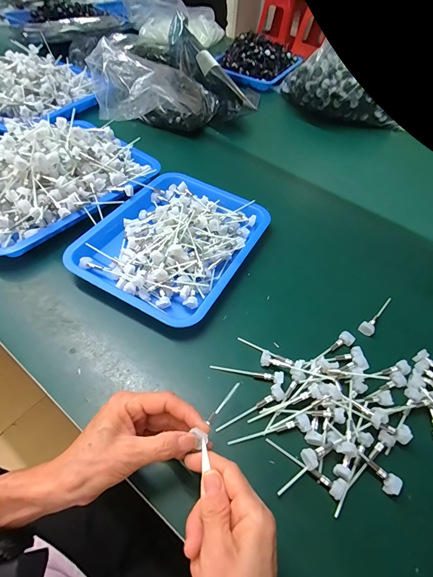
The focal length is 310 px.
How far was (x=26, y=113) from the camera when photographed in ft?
2.229

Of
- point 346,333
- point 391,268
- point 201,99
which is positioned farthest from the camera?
point 201,99

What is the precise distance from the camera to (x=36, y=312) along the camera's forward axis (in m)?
0.408

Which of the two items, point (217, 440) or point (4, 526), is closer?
point (4, 526)

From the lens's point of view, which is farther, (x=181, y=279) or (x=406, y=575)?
(x=181, y=279)

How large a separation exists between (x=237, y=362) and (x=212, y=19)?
4.211 feet

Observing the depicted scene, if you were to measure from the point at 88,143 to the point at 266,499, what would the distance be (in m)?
0.606

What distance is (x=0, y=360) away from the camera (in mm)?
1140

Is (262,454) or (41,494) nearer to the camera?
(41,494)

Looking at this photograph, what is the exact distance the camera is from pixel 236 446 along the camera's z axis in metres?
0.332

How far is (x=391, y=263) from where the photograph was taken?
55.5 cm

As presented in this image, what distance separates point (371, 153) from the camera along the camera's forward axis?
0.855 m

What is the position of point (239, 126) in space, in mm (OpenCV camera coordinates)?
(56, -398, 758)

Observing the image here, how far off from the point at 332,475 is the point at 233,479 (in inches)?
5.41

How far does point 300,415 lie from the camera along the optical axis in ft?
1.134

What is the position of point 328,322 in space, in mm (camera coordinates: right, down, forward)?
(160, 48, 439)

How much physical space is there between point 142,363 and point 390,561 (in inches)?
12.34

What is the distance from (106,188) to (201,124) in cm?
32.0

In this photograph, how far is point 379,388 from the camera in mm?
381

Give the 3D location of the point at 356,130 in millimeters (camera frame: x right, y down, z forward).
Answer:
(395, -448, 872)

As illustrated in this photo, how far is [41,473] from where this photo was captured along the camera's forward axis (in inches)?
9.45

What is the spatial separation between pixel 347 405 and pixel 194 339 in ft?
0.646

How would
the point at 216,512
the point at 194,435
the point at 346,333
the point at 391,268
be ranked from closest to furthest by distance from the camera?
the point at 216,512
the point at 194,435
the point at 346,333
the point at 391,268
